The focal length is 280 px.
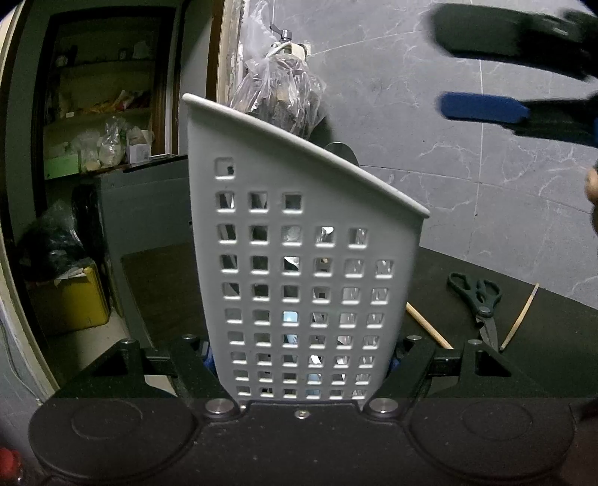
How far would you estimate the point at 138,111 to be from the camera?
4.809 ft

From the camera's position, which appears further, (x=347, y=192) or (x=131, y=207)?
(x=131, y=207)

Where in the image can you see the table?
(542, 337)

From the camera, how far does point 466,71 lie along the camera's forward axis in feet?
1.136

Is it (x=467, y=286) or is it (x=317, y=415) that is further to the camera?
(x=467, y=286)

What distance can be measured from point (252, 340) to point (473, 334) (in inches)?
9.74

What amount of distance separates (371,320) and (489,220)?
43.0 centimetres

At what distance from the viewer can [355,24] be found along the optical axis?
475 mm

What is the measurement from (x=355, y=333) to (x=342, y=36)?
2.273 feet

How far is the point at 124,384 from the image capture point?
6.2 centimetres

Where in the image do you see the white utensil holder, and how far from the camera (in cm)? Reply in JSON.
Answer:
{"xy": [299, 262], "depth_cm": 9.0}

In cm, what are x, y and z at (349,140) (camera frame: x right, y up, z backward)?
(11.3, 25.8, -59.0)

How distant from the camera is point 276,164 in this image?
0.079 m

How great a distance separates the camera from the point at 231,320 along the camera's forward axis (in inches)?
3.94

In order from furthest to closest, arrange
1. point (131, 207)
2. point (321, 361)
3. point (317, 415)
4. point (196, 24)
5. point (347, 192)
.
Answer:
point (196, 24) > point (131, 207) > point (321, 361) > point (347, 192) > point (317, 415)

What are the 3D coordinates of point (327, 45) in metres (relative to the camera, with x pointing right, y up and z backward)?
(0.072, 0.518, -0.553)

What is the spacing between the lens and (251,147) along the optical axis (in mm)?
77

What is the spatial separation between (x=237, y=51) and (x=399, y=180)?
0.579 m

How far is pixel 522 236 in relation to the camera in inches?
14.02
